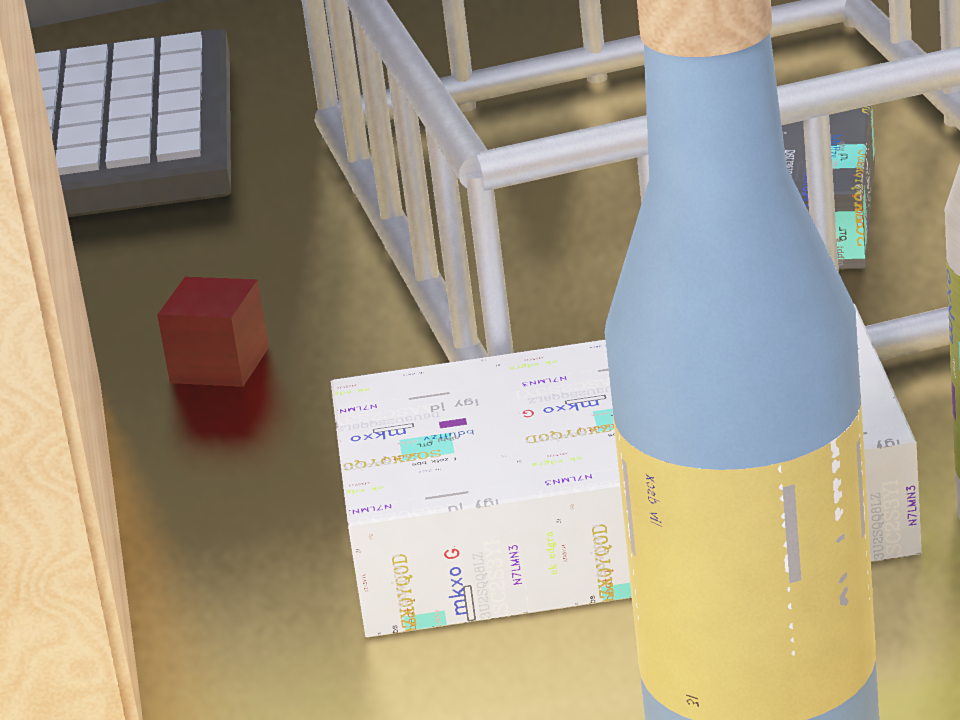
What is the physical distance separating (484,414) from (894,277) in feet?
0.629

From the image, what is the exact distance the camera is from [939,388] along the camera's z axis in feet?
3.174

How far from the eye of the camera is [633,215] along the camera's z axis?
1.094 m

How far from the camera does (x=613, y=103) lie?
1.177m

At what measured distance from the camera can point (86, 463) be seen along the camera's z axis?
791 mm

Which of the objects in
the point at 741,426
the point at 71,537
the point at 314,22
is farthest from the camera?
the point at 314,22

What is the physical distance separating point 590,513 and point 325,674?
0.287 feet

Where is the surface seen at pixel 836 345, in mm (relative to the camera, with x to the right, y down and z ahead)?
(83, -3, 719)

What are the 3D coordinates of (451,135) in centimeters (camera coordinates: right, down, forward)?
(-0.9, -6.8, 92.8)

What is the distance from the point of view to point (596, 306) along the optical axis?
1039 millimetres

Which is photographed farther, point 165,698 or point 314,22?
point 314,22

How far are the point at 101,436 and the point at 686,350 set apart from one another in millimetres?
285

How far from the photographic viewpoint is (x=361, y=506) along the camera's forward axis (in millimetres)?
870

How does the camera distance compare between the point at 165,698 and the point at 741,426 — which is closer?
the point at 741,426

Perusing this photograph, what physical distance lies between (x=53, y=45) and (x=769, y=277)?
2.095ft

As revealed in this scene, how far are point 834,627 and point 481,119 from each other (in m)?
0.462

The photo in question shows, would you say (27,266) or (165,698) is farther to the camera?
(165,698)

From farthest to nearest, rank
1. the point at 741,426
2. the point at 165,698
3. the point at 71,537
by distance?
the point at 165,698 > the point at 71,537 > the point at 741,426

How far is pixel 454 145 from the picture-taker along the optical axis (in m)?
0.922

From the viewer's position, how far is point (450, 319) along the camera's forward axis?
101.3 cm

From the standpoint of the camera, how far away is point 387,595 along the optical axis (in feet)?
2.872

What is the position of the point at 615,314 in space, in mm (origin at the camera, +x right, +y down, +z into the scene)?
(32, -11, 730)

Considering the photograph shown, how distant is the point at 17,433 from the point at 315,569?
15.9 cm
